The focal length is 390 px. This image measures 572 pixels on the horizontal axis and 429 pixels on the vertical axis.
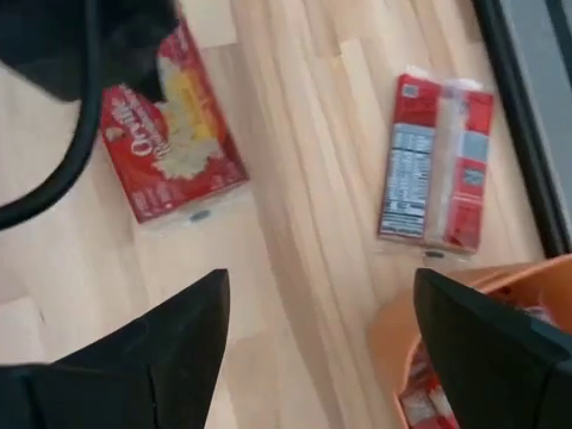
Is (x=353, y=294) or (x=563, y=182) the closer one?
(x=353, y=294)

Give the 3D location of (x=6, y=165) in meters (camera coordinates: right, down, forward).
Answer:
(-0.235, -0.041, 0.325)

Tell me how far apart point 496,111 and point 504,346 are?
15.72 inches

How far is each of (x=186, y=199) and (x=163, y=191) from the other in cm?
2.0

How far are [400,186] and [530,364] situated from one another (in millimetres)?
314

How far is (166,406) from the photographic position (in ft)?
0.210

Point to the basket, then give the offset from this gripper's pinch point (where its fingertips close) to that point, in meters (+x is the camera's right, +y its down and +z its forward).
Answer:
[555,299], offset (0.216, 0.052, 0.212)

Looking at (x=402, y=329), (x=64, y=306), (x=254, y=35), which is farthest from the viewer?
(x=254, y=35)

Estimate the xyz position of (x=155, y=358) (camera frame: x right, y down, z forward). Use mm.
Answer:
(-20, 22, 60)

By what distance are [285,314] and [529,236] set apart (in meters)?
0.262

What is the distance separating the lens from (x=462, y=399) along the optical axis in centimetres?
8.3

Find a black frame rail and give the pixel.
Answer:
(520,132)

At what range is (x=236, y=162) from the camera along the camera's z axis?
343 millimetres

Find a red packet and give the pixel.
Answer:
(430,393)

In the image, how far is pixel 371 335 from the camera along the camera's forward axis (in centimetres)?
34.9

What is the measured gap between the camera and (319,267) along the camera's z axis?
1.166 feet

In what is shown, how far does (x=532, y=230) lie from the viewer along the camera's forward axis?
39.2 centimetres

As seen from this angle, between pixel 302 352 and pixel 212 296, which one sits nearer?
pixel 212 296

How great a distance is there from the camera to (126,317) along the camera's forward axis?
1.072 feet

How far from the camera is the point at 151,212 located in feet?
1.081
